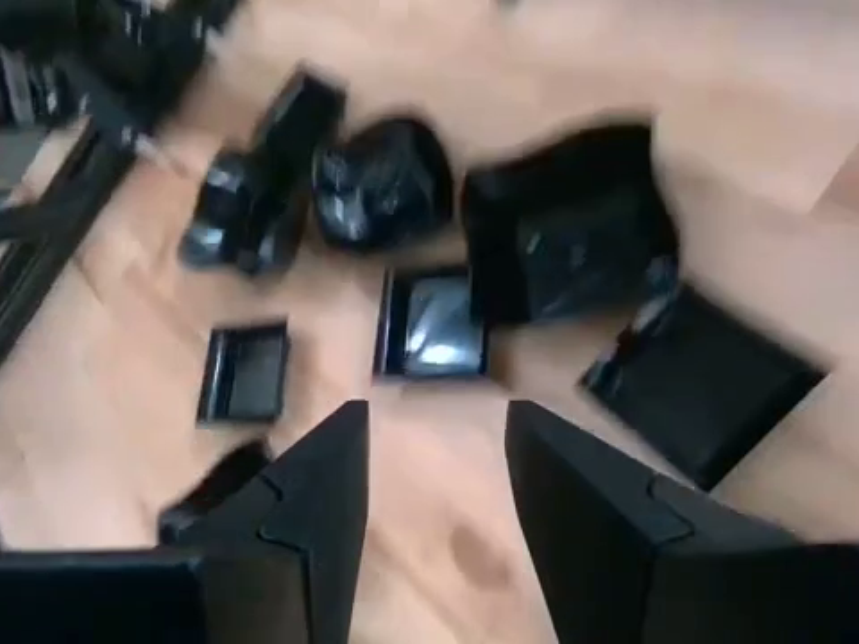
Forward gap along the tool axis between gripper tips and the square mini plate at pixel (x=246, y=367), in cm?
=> 23 cm ahead.
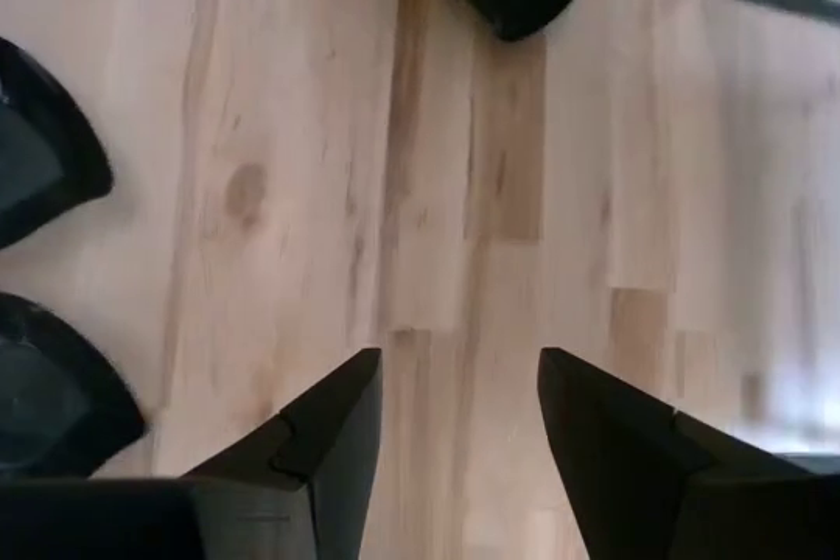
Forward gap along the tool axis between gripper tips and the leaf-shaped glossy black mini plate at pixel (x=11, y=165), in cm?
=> 12 cm ahead.
